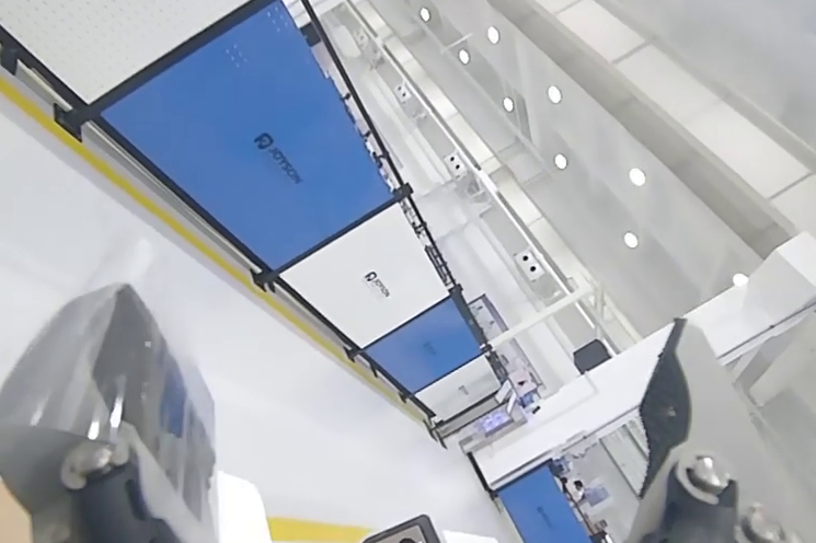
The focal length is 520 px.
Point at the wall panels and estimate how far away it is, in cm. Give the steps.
Pixel: (248, 145)
Edge pixels: (184, 198), (339, 95)
Size in the image = √((339 − 184)² + (198 − 95)²) = 186 px
Physical size ≈ 94.5 cm
Depth = focal length × physical size ÷ size in the image = 520 × 94.5 ÷ 186 = 264.2 cm
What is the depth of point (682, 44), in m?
8.265
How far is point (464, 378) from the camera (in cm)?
598.6
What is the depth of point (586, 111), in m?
9.149
